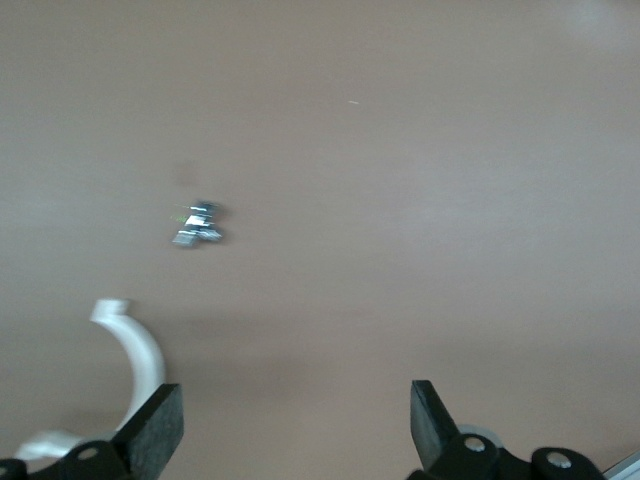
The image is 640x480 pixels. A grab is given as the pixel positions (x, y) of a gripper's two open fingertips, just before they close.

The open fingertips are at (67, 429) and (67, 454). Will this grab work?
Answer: Yes

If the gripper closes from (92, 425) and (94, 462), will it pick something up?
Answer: No

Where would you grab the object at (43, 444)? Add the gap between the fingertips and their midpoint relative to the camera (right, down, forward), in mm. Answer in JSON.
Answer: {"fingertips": [[52, 462], [53, 425]], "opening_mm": 41, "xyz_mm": [-310, 229, 441]}

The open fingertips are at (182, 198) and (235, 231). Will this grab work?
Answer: No

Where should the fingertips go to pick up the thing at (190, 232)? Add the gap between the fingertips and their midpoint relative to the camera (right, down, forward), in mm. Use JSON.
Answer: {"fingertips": [[177, 220], [220, 242]], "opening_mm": 56, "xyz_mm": [-145, -15, 452]}

